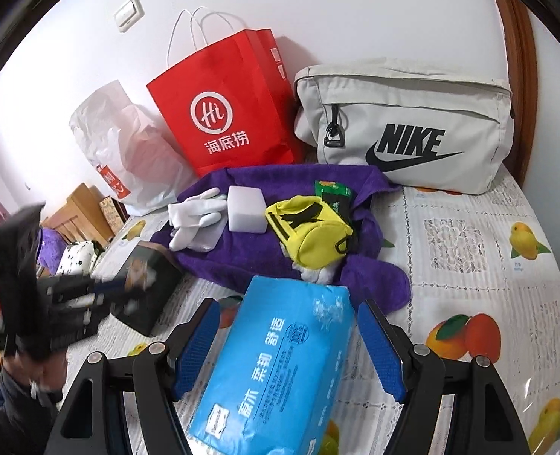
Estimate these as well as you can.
the point at (257, 425) depth value: 0.109 metres
estimated depth of the blue tissue pack at (280, 377): 0.131 metres
the point at (266, 175) z-depth: 0.399 metres
the point at (208, 165)/the point at (121, 378) farther from lens: the point at (208, 165)
nearer the camera, the point at (320, 191) or the point at (326, 351): the point at (326, 351)
range to the point at (209, 279): 0.292 metres
d(the blue tissue pack at (280, 377), the point at (121, 378)): 0.105 metres
